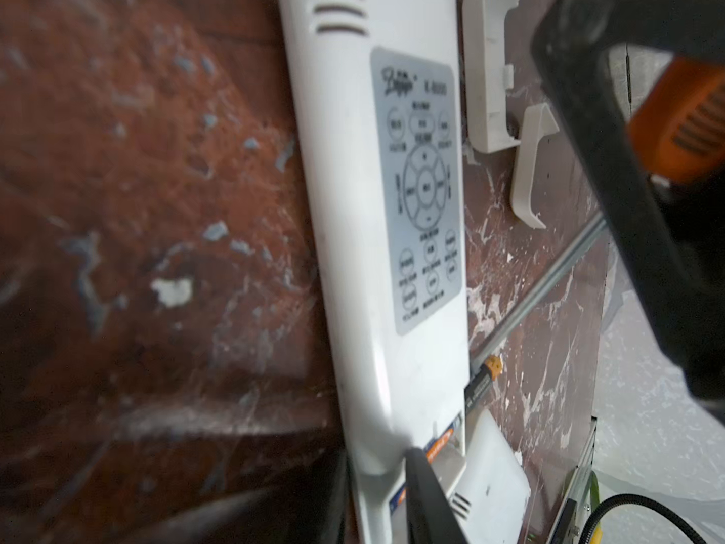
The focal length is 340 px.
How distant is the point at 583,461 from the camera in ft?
1.653

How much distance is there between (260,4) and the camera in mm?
69

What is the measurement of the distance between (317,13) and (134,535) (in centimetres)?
9.5

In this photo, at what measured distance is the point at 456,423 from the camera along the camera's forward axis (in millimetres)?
115

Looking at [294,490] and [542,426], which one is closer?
[294,490]

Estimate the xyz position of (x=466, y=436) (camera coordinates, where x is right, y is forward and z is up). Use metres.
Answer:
(0.043, 0.137, -0.063)

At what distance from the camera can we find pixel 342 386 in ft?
0.288

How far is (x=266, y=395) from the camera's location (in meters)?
0.078

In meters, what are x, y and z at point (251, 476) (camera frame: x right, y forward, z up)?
(-0.025, 0.077, -0.043)

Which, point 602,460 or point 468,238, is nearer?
point 468,238

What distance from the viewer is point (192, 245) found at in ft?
0.209

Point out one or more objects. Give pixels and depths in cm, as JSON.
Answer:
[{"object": "battery", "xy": [441, 445], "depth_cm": 11.0}, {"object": "white remote", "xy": [380, 235], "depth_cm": 8.0}]

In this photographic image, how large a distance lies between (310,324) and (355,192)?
0.033m

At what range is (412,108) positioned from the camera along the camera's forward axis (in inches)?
3.25

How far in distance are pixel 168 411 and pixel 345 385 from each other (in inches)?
1.53

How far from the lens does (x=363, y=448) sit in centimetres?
8.9

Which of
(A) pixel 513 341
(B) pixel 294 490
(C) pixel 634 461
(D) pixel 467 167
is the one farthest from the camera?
(C) pixel 634 461

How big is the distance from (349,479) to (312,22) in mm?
103
